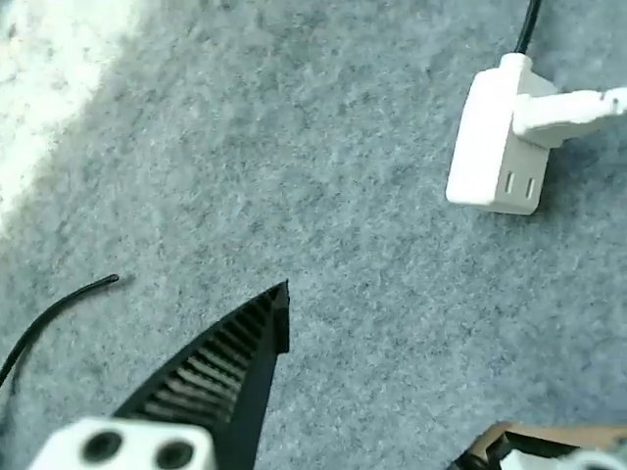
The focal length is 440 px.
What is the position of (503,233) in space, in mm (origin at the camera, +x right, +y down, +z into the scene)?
(76, -1, 178)

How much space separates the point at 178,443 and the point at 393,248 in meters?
0.131

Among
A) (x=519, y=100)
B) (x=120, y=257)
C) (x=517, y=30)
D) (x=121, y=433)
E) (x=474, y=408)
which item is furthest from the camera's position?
(x=120, y=257)

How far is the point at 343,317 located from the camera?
0.197 metres

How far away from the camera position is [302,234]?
0.643ft

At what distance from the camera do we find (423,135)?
0.179 meters

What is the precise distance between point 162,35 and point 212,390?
16.8 centimetres

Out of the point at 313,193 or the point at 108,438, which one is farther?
the point at 313,193

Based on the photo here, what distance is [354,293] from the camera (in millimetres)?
195

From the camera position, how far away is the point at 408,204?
185mm

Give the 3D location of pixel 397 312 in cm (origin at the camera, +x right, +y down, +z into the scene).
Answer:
(3.6, 3.4, 19.2)

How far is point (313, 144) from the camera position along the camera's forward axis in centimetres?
18.9

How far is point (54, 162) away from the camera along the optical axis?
0.217m

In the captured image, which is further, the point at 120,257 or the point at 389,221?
the point at 120,257

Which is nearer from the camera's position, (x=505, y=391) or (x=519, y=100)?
(x=519, y=100)

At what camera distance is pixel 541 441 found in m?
0.187

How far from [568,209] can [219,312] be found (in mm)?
155

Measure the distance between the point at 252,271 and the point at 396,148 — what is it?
84mm

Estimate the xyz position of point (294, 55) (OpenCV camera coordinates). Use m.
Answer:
(-0.008, -0.075, 0.185)

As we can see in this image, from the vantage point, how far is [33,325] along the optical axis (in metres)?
0.230

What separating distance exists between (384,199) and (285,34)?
8.0cm

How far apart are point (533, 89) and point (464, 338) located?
0.100m

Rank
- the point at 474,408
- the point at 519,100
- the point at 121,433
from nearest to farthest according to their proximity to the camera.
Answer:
the point at 121,433
the point at 519,100
the point at 474,408
